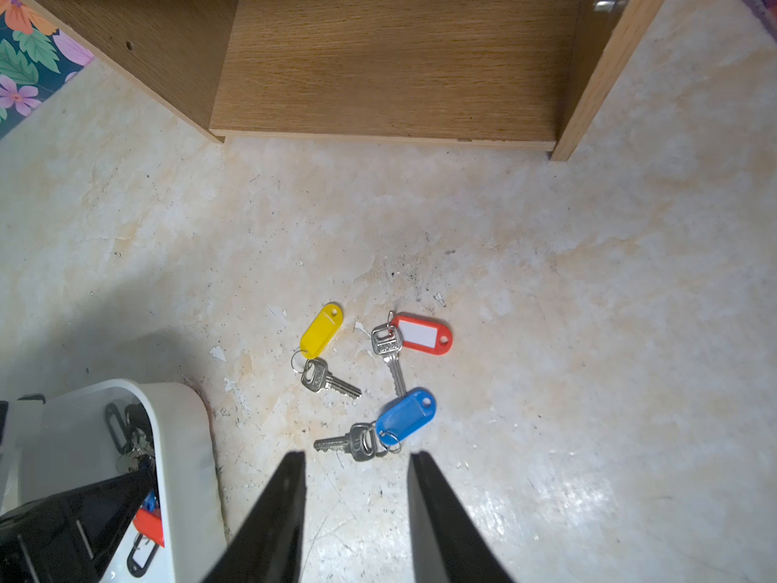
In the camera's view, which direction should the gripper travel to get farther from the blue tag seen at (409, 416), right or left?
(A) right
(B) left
B
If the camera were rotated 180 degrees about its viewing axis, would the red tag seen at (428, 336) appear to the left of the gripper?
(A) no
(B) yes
B
